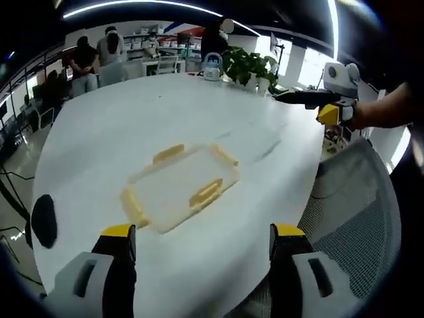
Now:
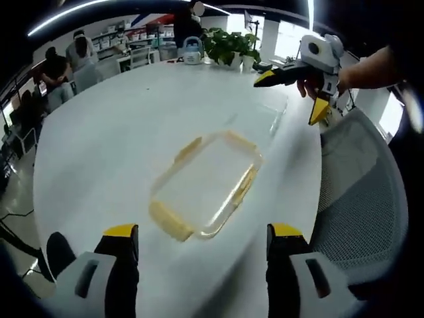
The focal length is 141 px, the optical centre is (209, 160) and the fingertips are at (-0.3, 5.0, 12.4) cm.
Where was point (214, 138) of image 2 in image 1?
[200, 148]
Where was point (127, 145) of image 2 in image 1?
[124, 141]
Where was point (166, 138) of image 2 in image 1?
[158, 142]
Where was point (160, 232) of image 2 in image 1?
[123, 215]
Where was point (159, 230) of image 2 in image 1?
[122, 212]
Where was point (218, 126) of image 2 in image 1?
[209, 138]
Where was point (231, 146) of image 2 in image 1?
[212, 159]
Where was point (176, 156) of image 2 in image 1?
[155, 156]
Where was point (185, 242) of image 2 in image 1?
[140, 229]
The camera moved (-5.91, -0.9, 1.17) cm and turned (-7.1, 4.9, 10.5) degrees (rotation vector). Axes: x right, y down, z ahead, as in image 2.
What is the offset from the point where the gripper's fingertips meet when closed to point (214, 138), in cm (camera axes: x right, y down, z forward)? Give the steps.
Match in image 1: (200, 148)
Lens distortion: small
Corrected for the turn = (200, 148) rotated by (7.1, -4.9, -10.5) degrees = (184, 133)
Disparity in x = 184 - 214 = -30 px
Pixels from centre = 184 - 209 = -25 px
Depth = (focal length · move right - pixels from centre · move ahead) / disparity = (141 · (-5.91) - (-25) · 1.17) / (-30) = (-833.31 - (-29.25)) / (-30) = -804.06 / (-30) = 26.8 cm
Right of the camera ≈ 1.1 cm
Down from the camera ≈ -4.3 cm
Offset = (right, down, depth) - fingertips = (1.1, -4.3, 26.8) - (-0.3, 5.0, 12.4) = (1.4, -9.3, 14.4) cm
Is that point where the fingertips would close? no
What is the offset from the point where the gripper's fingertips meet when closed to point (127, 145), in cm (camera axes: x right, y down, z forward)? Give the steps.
Match in image 1: (124, 141)
Lens distortion: too large to triangulate
Estimated depth ≈ 24.2 cm
Right of the camera ≈ -16.1 cm
Down from the camera ≈ -3.0 cm
Offset = (right, down, depth) - fingertips = (-16.1, -3.0, 24.2) - (-0.3, 5.0, 12.4) = (-15.8, -8.0, 11.8) cm
Is that point where the fingertips would close? no
